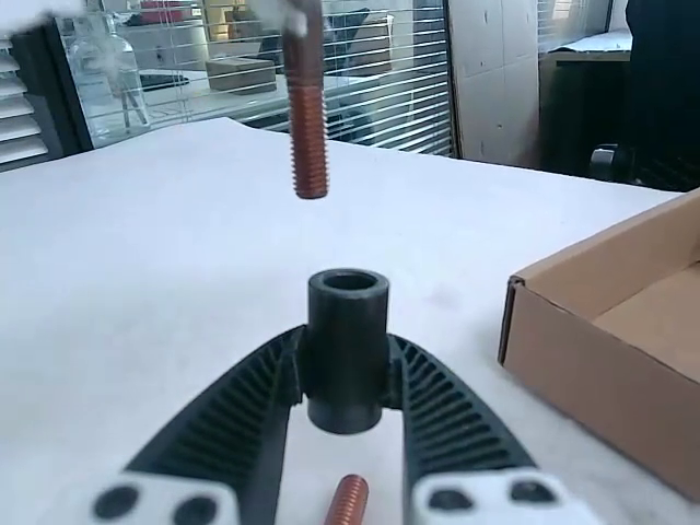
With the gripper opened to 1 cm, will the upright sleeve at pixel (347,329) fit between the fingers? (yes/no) no
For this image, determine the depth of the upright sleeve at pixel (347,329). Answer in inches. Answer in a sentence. From the lens, the upright sleeve at pixel (347,329) is about 4.5 in away.
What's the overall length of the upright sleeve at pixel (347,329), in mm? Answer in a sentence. In real life, the upright sleeve at pixel (347,329) is about 41 mm long.
